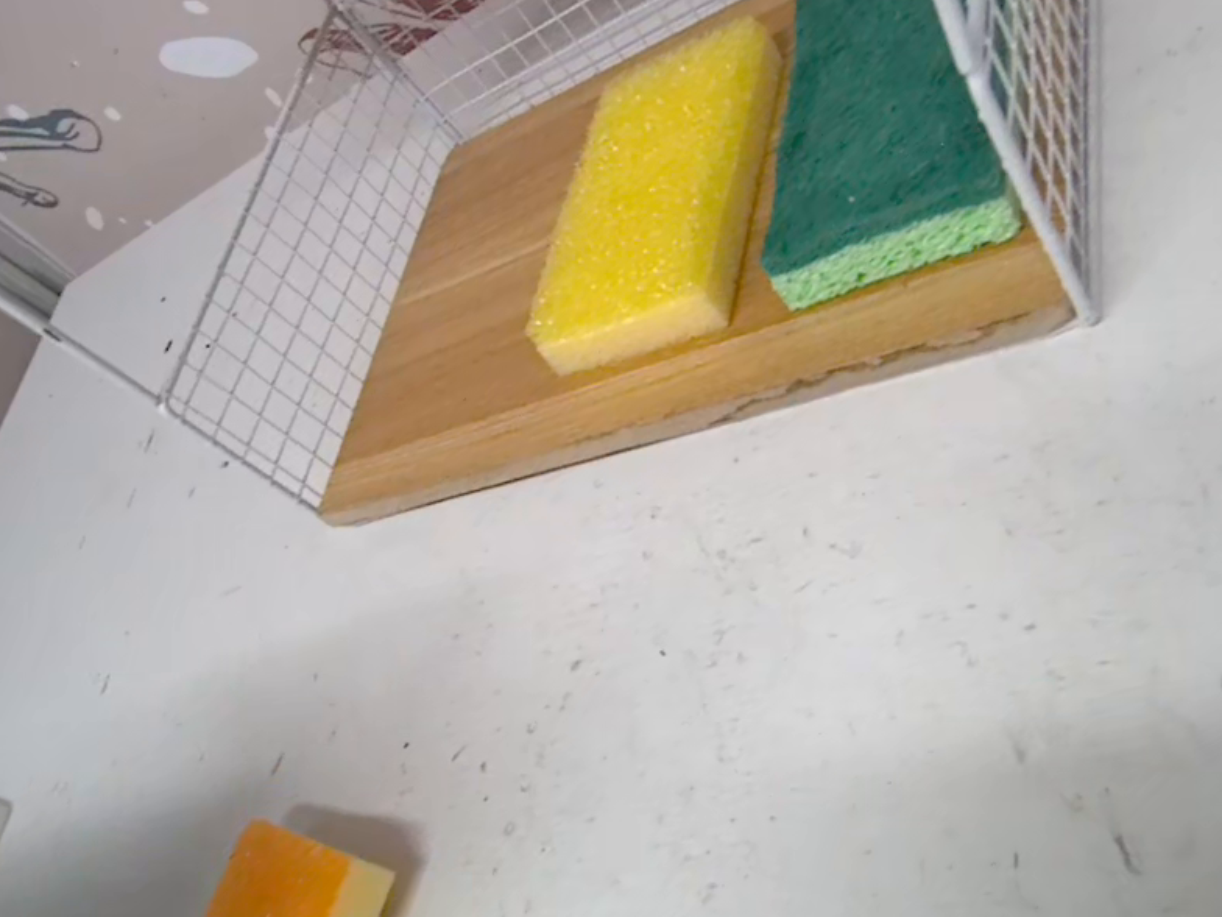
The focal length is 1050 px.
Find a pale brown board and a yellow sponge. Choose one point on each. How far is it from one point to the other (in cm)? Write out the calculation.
Pale brown board: pixel (471, 418), depth ≈ 37.7 cm
Yellow sponge: pixel (638, 287), depth ≈ 32.2 cm
Difference across the image ≈ 7.1 cm
Depth difference = 37.7 − 32.2 = 5.5 cm
Straight-line distance = √(difference across the image² + depth difference²) = √(7.1² + 5.5²) = 9.0 cm
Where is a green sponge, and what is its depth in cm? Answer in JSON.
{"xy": [887, 158], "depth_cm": 28.1}
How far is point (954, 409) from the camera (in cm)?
28.1
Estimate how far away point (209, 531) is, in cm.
49.0
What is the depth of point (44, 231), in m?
0.795
